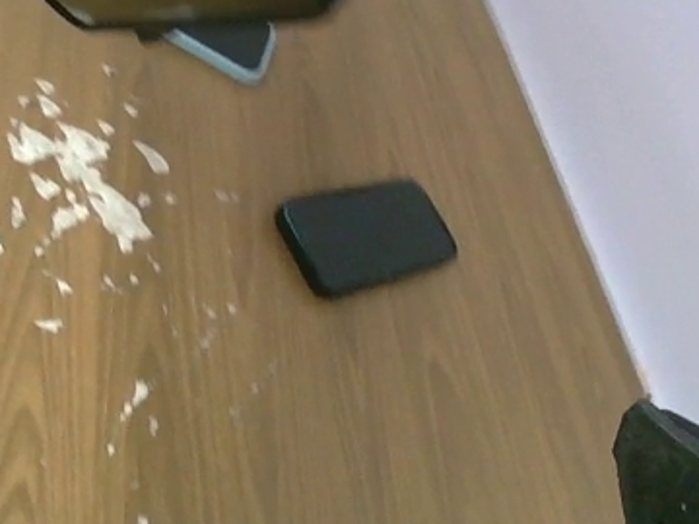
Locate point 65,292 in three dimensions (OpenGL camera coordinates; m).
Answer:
(-0.154, -0.016, -0.400)

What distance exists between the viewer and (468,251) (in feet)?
2.056

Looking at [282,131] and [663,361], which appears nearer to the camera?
[282,131]

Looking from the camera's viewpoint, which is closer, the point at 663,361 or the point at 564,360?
the point at 564,360

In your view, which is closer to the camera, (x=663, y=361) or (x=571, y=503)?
(x=571, y=503)

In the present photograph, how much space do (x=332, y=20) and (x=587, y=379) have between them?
38.0cm

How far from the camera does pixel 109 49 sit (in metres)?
0.509

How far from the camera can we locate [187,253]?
0.461m

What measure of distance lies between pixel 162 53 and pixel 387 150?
0.667 ft

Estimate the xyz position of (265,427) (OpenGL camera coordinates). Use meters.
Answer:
(-0.048, -0.092, -0.432)

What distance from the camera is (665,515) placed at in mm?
89

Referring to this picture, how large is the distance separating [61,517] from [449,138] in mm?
477

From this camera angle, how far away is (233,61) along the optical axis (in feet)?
1.852

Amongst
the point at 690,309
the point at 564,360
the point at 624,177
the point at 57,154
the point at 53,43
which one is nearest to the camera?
the point at 57,154

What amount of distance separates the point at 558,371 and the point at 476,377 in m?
0.091

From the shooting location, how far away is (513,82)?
83.0 centimetres

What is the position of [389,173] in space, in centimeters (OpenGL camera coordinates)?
(3.1, 7.2, -62.0)

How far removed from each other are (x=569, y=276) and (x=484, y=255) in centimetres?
10.1

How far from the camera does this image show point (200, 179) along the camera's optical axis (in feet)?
1.633

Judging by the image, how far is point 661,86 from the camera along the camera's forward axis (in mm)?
733

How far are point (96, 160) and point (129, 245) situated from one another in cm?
6.2

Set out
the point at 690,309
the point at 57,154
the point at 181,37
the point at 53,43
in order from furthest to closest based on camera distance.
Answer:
the point at 690,309
the point at 181,37
the point at 53,43
the point at 57,154

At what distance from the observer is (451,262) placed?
606mm
